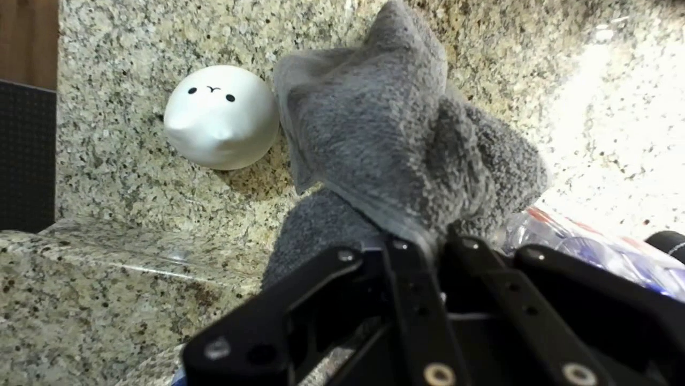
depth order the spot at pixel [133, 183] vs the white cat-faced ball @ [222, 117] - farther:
the spot at pixel [133, 183]
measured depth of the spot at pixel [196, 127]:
14.4in
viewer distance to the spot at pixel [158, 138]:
20.2in
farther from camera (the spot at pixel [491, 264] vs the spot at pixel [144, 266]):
the spot at pixel [144, 266]
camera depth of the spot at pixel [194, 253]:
20.0in
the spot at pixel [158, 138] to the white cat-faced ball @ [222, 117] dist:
7.5in
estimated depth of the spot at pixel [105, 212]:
21.2in
